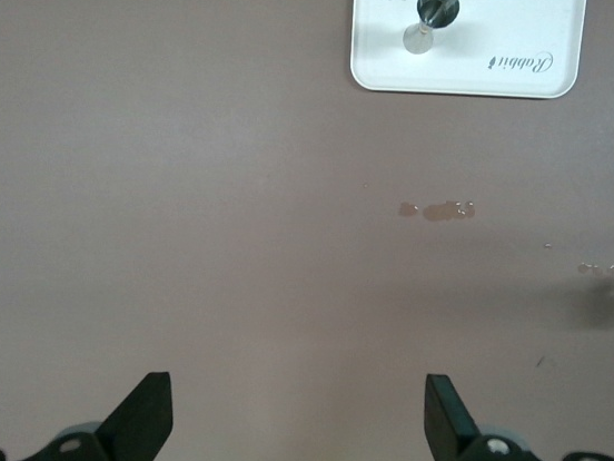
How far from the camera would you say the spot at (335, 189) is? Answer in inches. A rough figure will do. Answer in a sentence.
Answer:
The z-distance from the camera to the spot at (335, 189) is 24 inches.
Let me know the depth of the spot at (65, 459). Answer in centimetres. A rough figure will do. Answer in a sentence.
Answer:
The z-distance from the camera to the spot at (65, 459) is 10 centimetres.
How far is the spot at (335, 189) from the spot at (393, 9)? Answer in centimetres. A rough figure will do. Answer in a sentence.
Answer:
A string stretched from the spot at (335, 189) to the spot at (393, 9) would measure 26 centimetres.
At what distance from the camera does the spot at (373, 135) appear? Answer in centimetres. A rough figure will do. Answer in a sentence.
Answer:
Along the camera's viewing axis, the spot at (373, 135) is 61 centimetres out.
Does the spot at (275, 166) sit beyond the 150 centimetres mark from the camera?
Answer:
No
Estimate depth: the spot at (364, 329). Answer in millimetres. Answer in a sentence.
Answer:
The range from the camera to the spot at (364, 329) is 641 millimetres.
